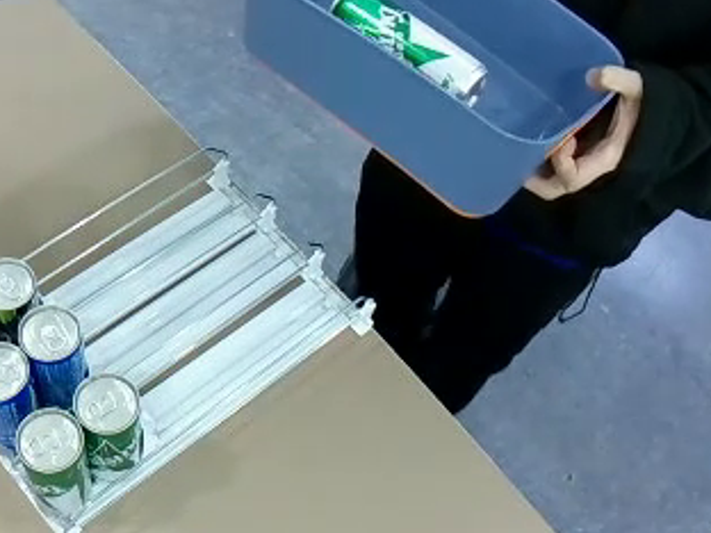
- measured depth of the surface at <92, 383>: 60 cm
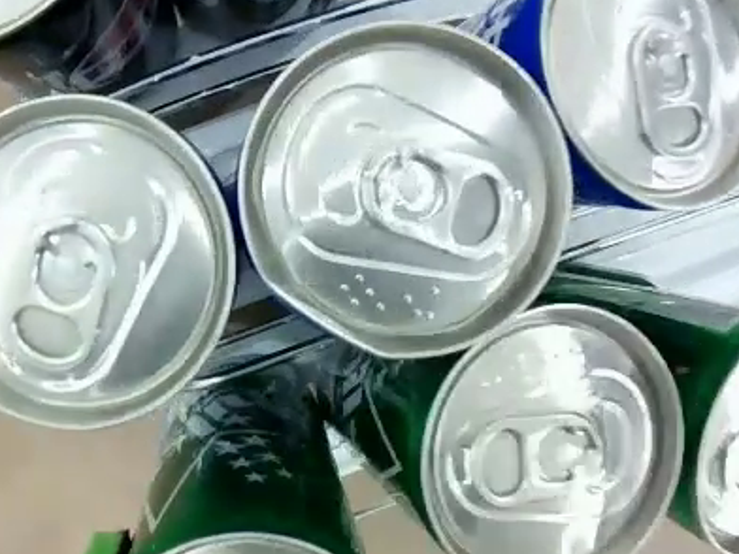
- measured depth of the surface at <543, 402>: 12 cm
